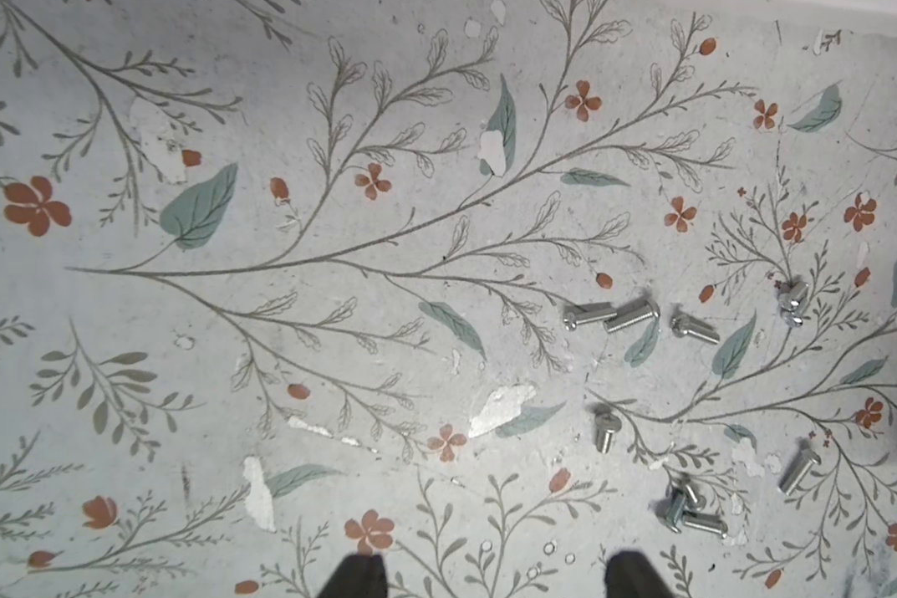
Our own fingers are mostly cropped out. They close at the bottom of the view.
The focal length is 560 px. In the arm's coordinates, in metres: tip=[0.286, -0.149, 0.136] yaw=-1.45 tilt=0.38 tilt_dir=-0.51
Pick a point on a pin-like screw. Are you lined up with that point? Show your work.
Pin-like screw: at (596, 312)
Going straight down, the gripper lands at: (429, 347)
Error right in the image ≈ 0.067 m
Error up in the image ≈ 0.010 m
Image right, in the arm's axes = (cos(yaw), sin(yaw)) = (cos(-1.45), sin(-1.45)) = (0.121, -0.993)
Image up, in the arm's axes = (-sin(yaw), cos(yaw)) = (0.993, 0.121)
Move = error right × image right + error up × image up = 0.067 × (0.121, -0.993) + 0.010 × (0.993, 0.121) = (0.018, -0.065) m
New position = tip + move = (0.286, -0.149) + (0.018, -0.065) = (0.304, -0.214) m
Distance to move = √(0.018² + (-0.065)²) = 0.067 m
Lined up (within 0.02 m)? 0.067 ≥ 0.02, so no
